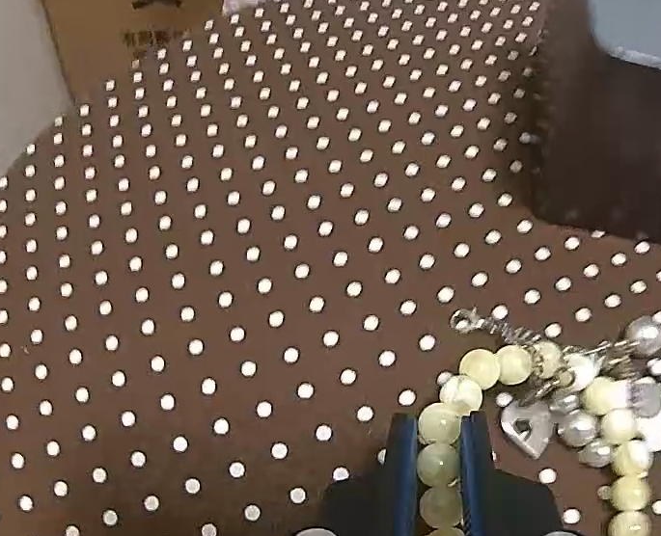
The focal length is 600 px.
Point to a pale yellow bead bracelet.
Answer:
[619, 417]

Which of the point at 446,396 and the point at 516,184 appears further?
the point at 516,184

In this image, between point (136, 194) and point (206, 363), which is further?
point (136, 194)

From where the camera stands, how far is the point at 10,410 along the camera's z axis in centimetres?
15.2

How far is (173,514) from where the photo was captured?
0.136 metres

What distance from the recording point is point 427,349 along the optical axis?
6.38 inches

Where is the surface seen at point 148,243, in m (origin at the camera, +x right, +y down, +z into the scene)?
(-0.058, -0.008, 0.184)

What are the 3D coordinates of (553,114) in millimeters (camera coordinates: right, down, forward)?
(68, -49, 173)

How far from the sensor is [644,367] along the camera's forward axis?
15.4 cm

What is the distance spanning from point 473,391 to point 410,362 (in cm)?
2.2

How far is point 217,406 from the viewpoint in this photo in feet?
0.503

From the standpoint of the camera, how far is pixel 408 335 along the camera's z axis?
164mm

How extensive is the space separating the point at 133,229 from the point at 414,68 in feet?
0.420

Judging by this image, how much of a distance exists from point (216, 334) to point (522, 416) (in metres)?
0.086

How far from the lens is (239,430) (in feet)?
0.490

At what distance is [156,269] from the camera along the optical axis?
7.04 inches

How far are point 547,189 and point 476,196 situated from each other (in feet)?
0.084

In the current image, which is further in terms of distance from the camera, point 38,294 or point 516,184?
point 516,184
